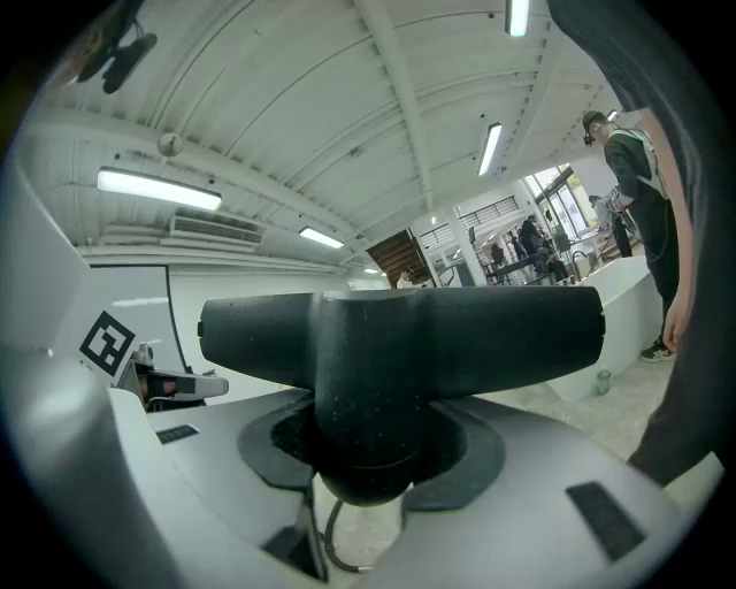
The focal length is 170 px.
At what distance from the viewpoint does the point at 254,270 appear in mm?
2765

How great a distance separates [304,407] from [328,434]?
0.059 ft

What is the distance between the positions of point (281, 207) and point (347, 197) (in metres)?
1.12

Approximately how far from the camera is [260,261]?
266.7 cm

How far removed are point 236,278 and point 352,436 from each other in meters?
3.25

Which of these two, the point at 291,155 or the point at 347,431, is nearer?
the point at 347,431

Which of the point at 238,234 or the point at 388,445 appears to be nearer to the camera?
the point at 388,445

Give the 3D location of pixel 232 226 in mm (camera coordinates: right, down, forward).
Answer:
(-2007, -1000, 1988)

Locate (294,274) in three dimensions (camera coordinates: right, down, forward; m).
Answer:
(-1.731, -0.478, 3.626)

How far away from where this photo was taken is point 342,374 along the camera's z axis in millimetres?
70

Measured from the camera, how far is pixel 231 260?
2197 millimetres

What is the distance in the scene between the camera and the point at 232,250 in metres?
2.08

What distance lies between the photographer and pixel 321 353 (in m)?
0.07

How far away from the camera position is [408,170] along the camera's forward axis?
262.4 cm

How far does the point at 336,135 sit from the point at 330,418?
2.46 meters

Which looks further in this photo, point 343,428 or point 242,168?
point 242,168

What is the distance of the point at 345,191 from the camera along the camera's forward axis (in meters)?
2.59
